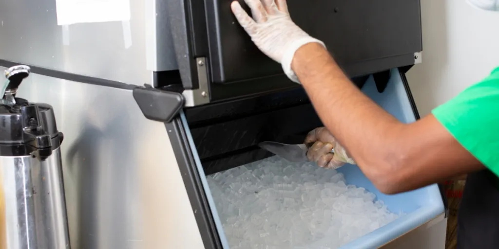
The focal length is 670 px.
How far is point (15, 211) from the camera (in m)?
1.257
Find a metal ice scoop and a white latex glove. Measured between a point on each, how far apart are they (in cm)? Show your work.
Metal ice scoop: at (288, 150), depth ~ 161.0 cm
White latex glove: at (326, 149), depth ~ 156.6 cm
Offset across the image ~ 8.6 cm
Depth offset = 161.0 - 156.6 = 4.4 cm
Total distance = sqrt(offset across the image**2 + depth offset**2) = sqrt(8.6**2 + 4.4**2) = 9.7 cm
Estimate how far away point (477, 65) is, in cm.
174.3
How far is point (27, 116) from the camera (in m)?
1.223
